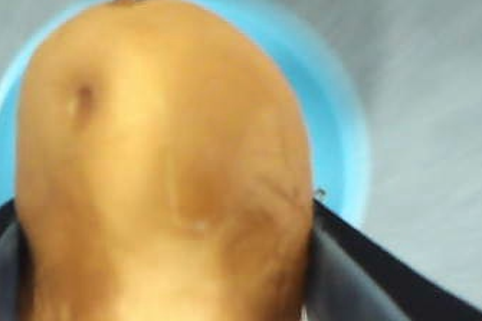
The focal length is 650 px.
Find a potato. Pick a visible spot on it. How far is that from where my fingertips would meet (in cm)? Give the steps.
Where the fingertips would meet: pixel (169, 214), depth ~ 13.4 cm
Potato: pixel (163, 190), depth ~ 9.4 cm
Forward = object depth - fingertip depth = 9.4 - 13.4 = -4.0 cm
Right of the fingertips ~ -0.1 cm
Down from the fingertips ~ -1.1 cm
Total distance = sqrt(forward**2 + right**2 + down**2) = sqrt((-4.0)**2 + (-0.1)**2 + (-1.1)**2) = 4.1 cm
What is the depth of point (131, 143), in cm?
9.4
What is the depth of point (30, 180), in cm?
10.5
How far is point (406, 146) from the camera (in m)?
0.268
